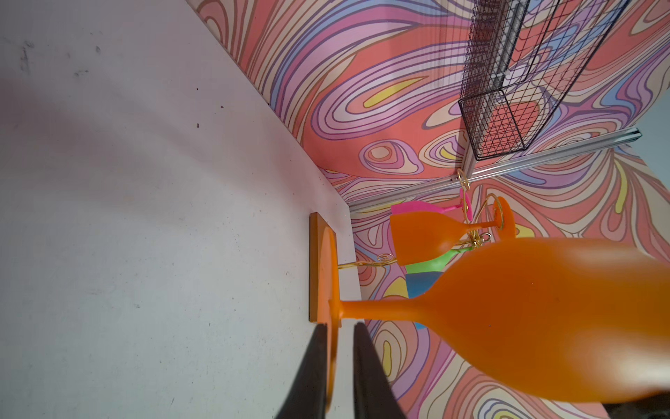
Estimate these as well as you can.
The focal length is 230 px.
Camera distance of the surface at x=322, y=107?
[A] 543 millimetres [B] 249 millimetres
[A]
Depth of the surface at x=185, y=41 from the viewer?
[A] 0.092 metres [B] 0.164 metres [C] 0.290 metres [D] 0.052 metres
[C]
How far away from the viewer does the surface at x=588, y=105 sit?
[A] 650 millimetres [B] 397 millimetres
[A]
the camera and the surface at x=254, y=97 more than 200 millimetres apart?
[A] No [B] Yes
[B]
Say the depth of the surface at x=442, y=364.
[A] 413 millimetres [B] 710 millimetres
[B]
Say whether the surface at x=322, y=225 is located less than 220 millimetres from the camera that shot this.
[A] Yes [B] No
[B]
